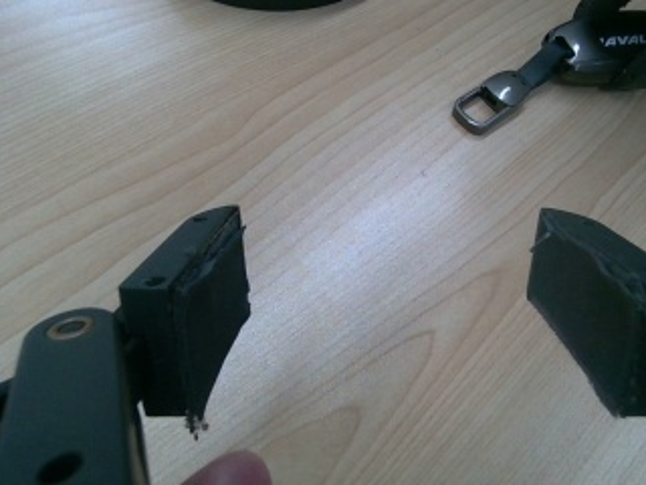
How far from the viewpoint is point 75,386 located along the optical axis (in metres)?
0.06

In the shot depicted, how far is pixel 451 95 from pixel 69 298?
19.0cm

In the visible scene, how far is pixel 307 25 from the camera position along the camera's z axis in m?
0.24

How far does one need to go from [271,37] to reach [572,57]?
0.510ft

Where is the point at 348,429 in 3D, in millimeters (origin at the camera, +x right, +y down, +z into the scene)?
(9, 63, 148)

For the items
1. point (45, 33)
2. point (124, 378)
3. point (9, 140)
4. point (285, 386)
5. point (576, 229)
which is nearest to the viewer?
point (124, 378)

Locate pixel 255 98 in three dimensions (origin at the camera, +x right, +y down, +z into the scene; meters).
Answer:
(-0.032, -0.069, 0.211)

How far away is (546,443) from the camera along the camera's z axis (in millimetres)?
147

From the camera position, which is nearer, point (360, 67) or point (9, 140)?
point (9, 140)

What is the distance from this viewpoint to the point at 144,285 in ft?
0.25

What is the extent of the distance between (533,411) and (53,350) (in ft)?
0.49

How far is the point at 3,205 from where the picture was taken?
18.1 cm

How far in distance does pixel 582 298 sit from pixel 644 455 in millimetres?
108

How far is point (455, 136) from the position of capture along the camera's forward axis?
0.677 ft

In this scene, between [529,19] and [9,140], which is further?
[529,19]

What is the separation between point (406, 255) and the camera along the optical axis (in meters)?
0.18

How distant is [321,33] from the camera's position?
0.769 feet
